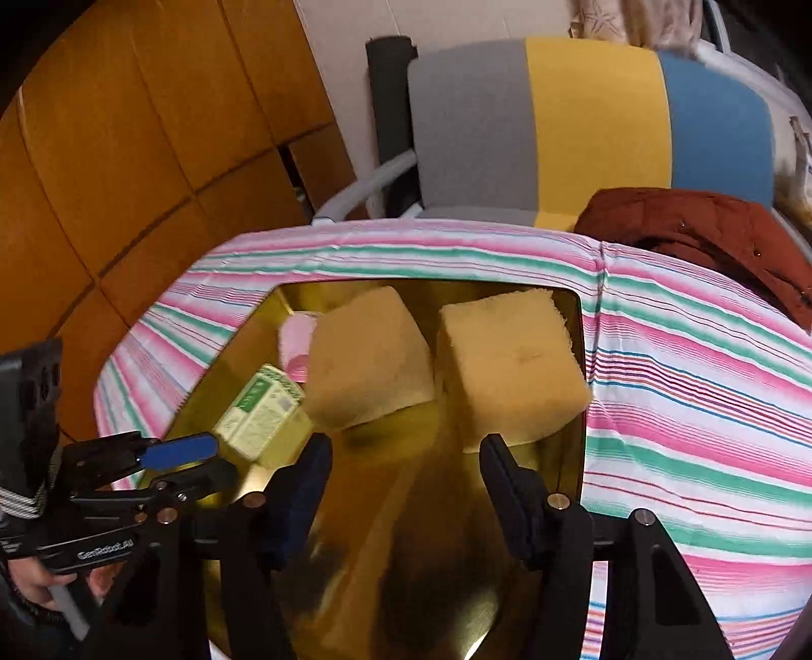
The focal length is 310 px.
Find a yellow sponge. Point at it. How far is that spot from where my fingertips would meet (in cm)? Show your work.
Where the fingertips would meet: at (406, 442), depth ≈ 12.9 cm
Yellow sponge: at (370, 360), depth ≈ 17.6 cm
Forward = object depth - fingertip depth = 17.6 - 12.9 = 4.7 cm
Right of the fingertips ≈ -2.0 cm
Down from the fingertips ≈ -3.4 cm
Distance = sqrt(forward^2 + right^2 + down^2) = sqrt(4.7^2 + (-2.0)^2 + (-3.4)^2) = 6.1 cm
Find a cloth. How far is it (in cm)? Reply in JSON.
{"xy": [641, 216], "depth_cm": 31.9}
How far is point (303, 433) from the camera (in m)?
0.219
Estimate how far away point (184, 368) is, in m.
0.339
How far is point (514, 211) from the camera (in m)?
0.760
